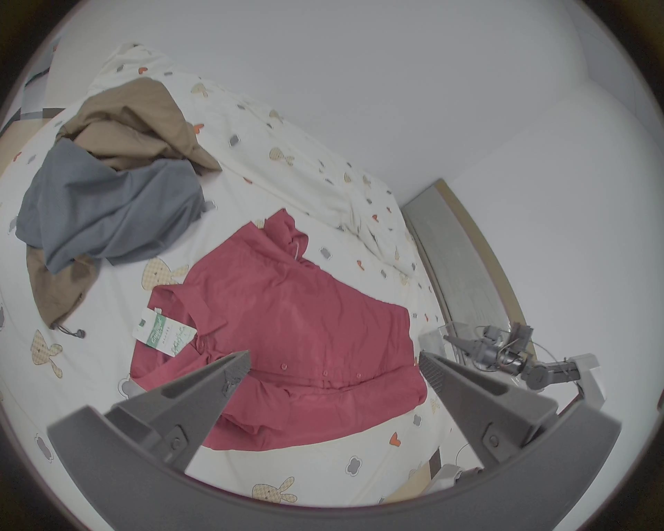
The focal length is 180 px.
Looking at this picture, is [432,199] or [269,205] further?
[432,199]

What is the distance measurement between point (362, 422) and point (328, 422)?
9.2 centimetres

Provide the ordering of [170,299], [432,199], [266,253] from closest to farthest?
[170,299] < [266,253] < [432,199]

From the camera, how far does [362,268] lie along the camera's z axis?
60.9 cm

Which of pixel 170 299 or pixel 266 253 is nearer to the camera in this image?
pixel 170 299

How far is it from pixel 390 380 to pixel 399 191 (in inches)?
49.36

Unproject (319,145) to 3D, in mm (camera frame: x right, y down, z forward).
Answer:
(-63, -588, 771)

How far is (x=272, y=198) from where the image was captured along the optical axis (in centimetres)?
49.5

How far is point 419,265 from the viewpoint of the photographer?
105.4cm

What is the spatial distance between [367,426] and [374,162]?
48.20 inches

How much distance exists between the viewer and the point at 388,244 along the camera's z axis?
0.702 meters

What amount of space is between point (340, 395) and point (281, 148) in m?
0.698

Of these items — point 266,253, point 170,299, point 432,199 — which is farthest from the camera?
point 432,199

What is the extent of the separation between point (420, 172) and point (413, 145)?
9.56 inches

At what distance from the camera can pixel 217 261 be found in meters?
0.300

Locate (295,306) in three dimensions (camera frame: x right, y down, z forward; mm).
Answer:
(-76, 84, 369)

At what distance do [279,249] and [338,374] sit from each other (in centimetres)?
29.4

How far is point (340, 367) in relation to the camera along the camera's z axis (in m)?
0.361

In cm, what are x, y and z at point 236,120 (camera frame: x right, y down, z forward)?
(-31.2, -47.6, 44.2)

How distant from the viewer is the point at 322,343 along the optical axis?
14.36 inches

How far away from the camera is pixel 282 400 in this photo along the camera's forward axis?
235 millimetres

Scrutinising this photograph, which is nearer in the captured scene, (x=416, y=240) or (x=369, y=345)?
(x=369, y=345)

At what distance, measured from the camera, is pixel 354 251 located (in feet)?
2.079
